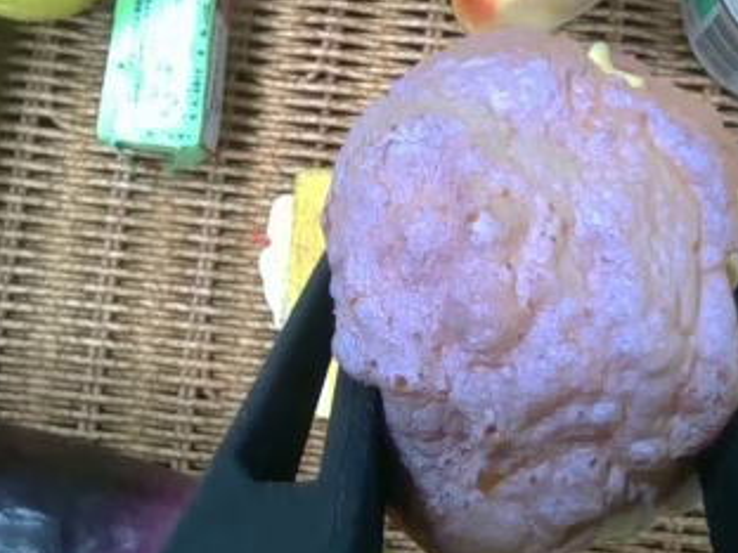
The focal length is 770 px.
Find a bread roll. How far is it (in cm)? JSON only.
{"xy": [538, 294], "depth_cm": 7.5}
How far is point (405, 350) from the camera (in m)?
0.079
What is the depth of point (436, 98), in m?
0.085
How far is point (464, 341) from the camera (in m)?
0.076
